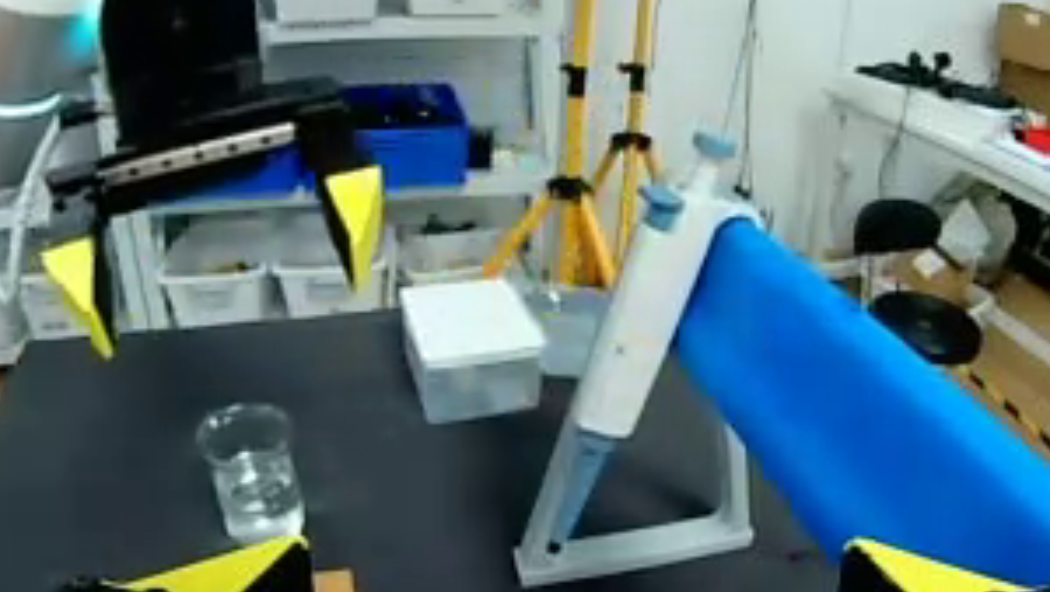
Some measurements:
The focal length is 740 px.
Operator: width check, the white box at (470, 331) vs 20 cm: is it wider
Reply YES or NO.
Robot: NO
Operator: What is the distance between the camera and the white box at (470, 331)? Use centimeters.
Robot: 62.0
